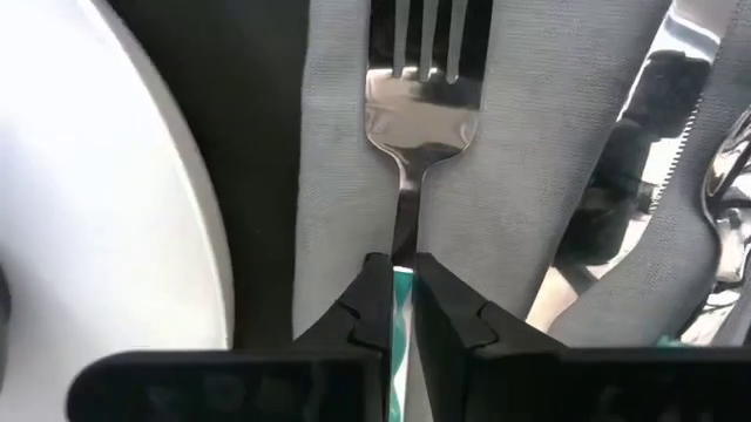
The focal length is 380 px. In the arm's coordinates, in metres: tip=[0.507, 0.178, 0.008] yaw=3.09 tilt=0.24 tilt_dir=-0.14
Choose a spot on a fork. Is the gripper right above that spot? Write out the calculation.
Fork: at (424, 117)
Where the gripper would land: (411, 276)
Offset right in the picture ~ 0.002 m
Offset up in the picture ~ 0.044 m
Picture right, in the arm's axes = (cos(yaw), sin(yaw)) = (cos(3.09), sin(3.09)) = (-0.999, 0.052)
Picture up, in the arm's axes = (-sin(yaw), cos(yaw)) = (-0.052, -0.999)
Move = offset right * picture right + offset up * picture up = 0.002 * (-0.999, 0.052) + 0.044 * (-0.052, -0.999) = (-0.004, -0.044) m
Goal = tip + move = (0.507, 0.178) + (-0.004, -0.044) = (0.503, 0.134) m
Length of the move = sqrt((-0.004)**2 + (-0.044)**2) = 0.044 m
Lined up (within 0.02 m)? 0.044 >= 0.02, so no
